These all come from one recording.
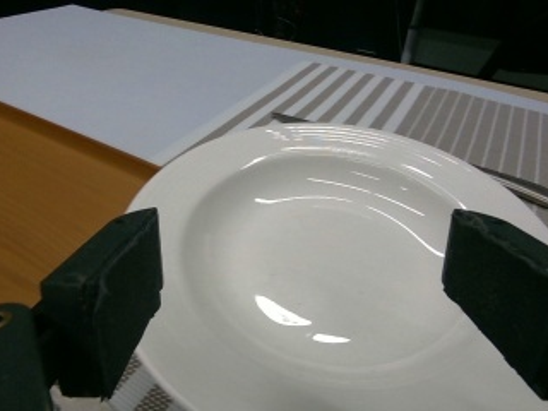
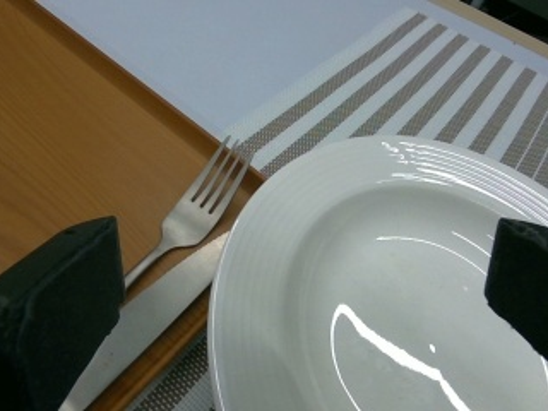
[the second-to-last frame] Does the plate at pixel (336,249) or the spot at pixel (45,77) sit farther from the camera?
the spot at pixel (45,77)

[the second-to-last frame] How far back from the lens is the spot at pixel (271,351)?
15.8 cm

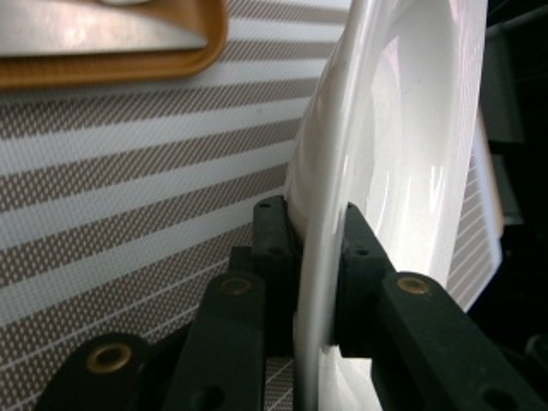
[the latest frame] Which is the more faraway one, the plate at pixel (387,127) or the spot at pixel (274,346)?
the plate at pixel (387,127)

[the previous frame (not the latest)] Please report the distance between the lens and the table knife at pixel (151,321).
15.8 cm

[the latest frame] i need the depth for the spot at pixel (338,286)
7.8 cm

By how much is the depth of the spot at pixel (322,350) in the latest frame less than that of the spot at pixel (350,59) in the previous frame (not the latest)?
23.6 cm

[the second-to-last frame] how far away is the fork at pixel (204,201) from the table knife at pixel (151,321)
6.8 cm

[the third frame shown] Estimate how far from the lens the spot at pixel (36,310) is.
11.9 cm

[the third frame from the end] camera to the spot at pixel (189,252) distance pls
18.3 cm

